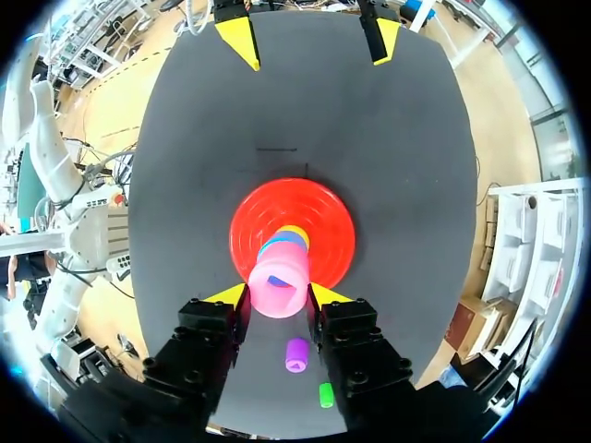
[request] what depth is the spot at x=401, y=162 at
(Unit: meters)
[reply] That's 0.247 m.
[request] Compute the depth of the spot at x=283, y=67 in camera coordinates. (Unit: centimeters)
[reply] Around 25.9 cm.
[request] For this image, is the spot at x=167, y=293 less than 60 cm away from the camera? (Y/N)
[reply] Y
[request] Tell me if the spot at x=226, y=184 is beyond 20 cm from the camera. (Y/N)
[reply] Y
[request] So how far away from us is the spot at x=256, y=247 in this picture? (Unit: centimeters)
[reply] Roughly 25.4 cm.
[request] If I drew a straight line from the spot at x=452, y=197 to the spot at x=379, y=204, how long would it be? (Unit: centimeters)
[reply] roughly 14.7 cm
